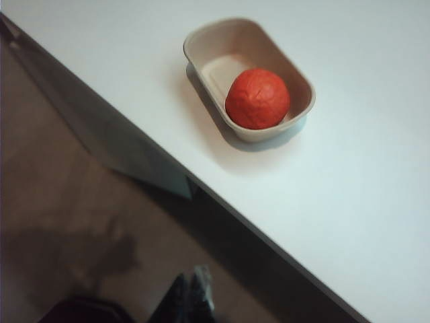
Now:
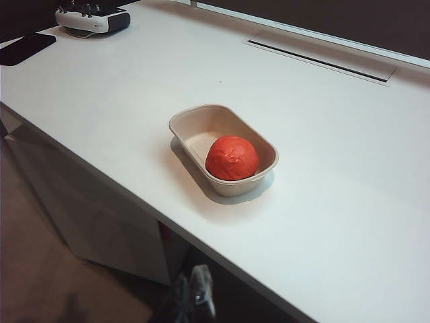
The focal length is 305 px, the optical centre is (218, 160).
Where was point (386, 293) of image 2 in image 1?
[418, 269]
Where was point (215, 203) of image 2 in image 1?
[234, 149]
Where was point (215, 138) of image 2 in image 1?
[239, 66]
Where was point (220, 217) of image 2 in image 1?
[238, 166]
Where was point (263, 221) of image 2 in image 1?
[288, 175]
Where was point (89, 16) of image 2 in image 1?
out of view
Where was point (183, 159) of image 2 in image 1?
[200, 91]
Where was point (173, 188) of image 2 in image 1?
[187, 128]
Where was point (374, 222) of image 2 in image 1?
[419, 184]
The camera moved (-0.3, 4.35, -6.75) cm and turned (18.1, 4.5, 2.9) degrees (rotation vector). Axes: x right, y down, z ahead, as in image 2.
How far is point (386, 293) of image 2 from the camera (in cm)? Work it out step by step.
Match in image 1: (418, 269)
Lens distortion: small
Corrected for the turn = (418, 269) rotated by (-18.1, -4.5, -2.9) degrees = (425, 374)
Disparity in y = 374 - 293 = 81 px
Pixels from centre = 374 - 160 = 214 px
Depth = (focal length * move down - pixels from centre * move ahead) / disparity = (305 * 4.35 - 214 * (-6.75)) / 81 = (1326.75 - (-1444.5)) / 81 = 2771.25 / 81 = 34.2 cm
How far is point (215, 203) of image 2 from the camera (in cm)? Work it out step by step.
Match in image 1: (234, 149)
Lens distortion: small
Corrected for the turn = (234, 149) rotated by (-18.1, -4.5, -2.9) degrees = (212, 247)
Disparity in y = 247 - 203 = 44 px
Pixels from centre = 247 - 160 = 87 px
Depth = (focal length * move down - pixels from centre * move ahead) / disparity = (305 * 4.35 - 87 * (-6.75)) / 44 = (1326.75 - (-587.25)) / 44 = 1914 / 44 = 43.5 cm
